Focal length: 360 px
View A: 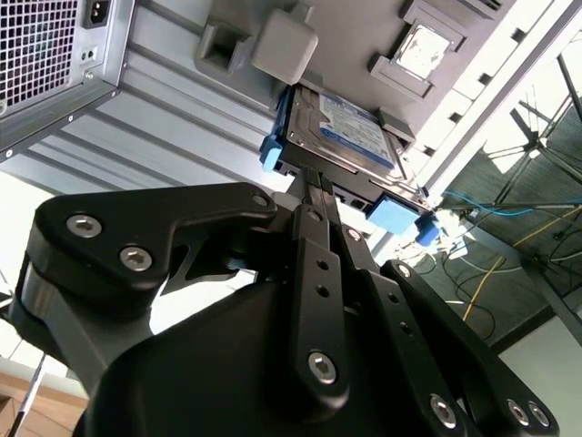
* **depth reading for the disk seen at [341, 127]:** 0.26 metres.
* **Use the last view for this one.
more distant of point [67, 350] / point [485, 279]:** Point [485, 279].
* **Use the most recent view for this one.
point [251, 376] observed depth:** 0.06 metres.
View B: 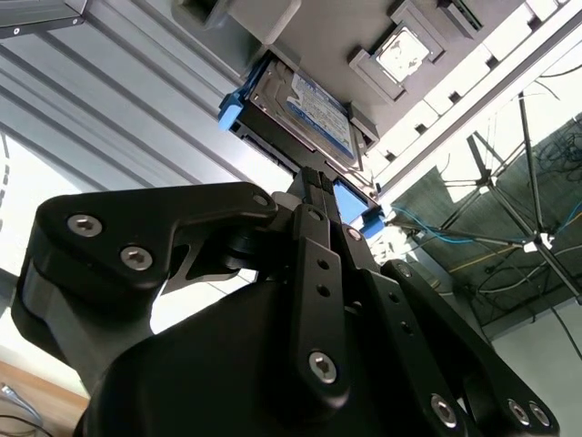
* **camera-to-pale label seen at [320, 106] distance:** 0.27 metres.
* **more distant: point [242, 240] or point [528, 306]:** Point [528, 306].
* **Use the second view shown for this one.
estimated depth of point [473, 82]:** 0.33 metres.
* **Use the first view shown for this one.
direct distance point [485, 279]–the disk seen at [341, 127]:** 1.48 metres.
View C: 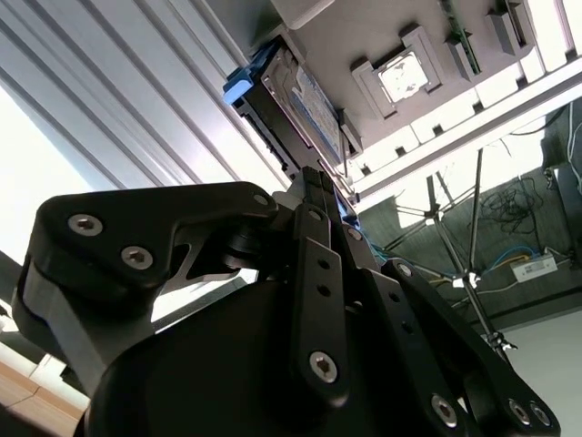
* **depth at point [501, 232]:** 1.41 metres.
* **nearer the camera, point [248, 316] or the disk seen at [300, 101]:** Point [248, 316].
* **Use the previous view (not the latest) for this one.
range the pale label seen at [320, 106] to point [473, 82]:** 0.16 metres.
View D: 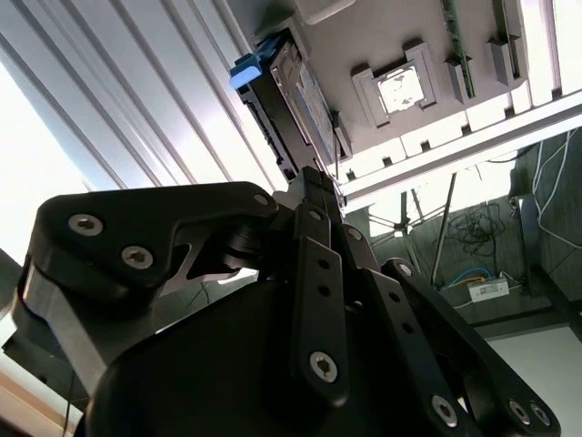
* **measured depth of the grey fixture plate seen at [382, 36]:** 0.30 metres.
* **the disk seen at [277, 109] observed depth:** 0.19 metres.
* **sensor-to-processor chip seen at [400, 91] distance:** 0.32 metres.
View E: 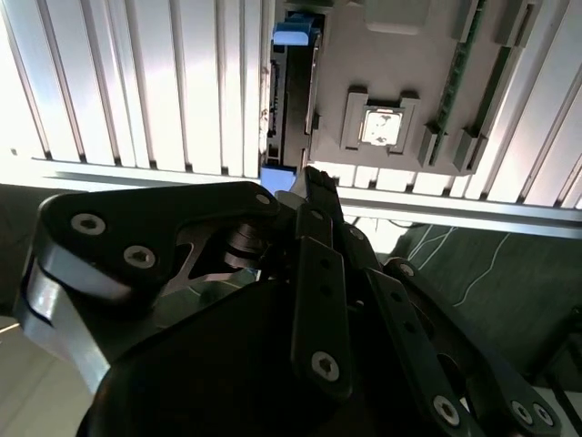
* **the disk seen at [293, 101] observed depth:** 0.19 metres.
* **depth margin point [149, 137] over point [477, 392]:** 0.29 metres.
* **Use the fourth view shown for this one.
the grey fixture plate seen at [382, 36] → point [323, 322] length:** 0.30 metres.
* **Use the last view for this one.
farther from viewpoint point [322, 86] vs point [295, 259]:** Point [322, 86].
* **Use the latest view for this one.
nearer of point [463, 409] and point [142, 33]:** Point [463, 409].
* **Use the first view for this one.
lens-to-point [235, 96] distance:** 0.35 metres.
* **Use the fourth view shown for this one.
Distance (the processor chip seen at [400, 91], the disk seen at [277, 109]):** 0.17 metres.
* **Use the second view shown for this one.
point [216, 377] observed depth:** 0.06 metres.
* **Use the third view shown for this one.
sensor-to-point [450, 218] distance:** 1.38 metres.
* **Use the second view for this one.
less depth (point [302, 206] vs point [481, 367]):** Point [481, 367].
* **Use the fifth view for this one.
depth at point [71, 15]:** 0.32 metres.
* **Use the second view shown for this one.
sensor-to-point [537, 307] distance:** 1.57 metres.
